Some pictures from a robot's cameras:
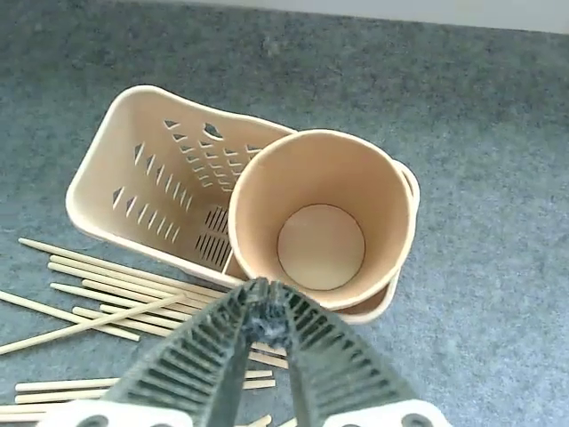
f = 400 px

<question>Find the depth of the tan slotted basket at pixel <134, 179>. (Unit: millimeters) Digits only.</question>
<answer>222</answer>
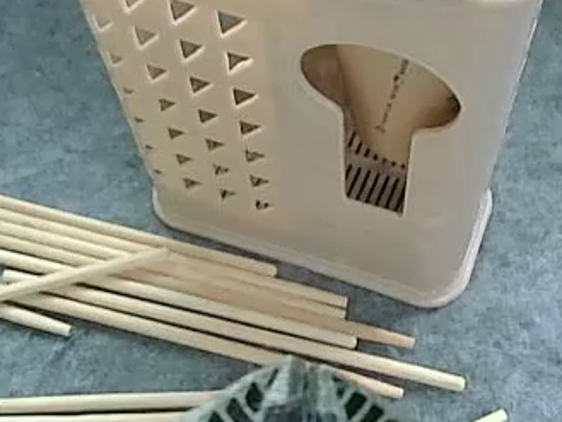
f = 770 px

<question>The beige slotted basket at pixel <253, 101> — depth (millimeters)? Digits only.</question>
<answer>253</answer>
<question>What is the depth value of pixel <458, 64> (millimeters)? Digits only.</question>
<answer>202</answer>
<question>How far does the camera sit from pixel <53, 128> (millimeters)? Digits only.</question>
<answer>381</answer>
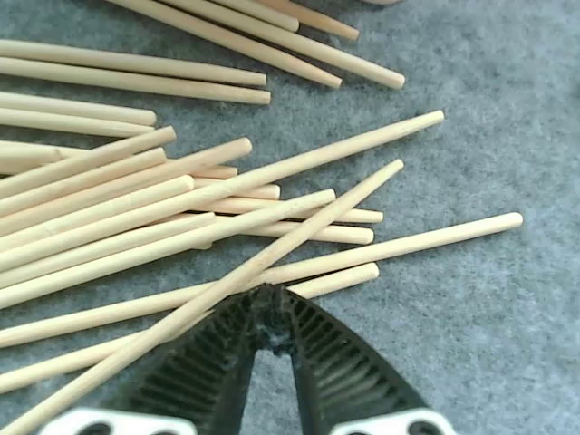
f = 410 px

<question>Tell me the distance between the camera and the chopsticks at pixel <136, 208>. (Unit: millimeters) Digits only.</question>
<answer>131</answer>
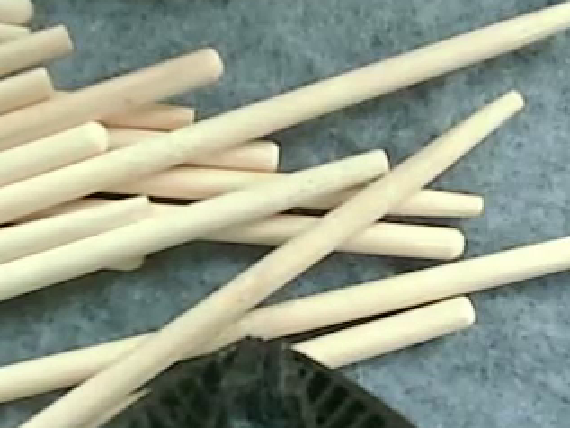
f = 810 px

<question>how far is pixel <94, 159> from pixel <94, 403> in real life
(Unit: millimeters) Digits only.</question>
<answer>39</answer>
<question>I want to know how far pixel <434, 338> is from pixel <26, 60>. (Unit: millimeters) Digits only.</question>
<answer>84</answer>
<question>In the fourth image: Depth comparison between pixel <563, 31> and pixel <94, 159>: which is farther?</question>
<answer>pixel <563, 31></answer>
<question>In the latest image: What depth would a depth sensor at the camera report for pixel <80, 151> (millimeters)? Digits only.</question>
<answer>134</answer>
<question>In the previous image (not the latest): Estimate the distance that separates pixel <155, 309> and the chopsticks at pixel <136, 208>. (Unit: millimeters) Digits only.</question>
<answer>33</answer>
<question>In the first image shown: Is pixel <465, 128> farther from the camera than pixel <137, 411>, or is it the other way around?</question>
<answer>pixel <465, 128></answer>
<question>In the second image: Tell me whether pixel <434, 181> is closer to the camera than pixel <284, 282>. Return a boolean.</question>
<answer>true</answer>
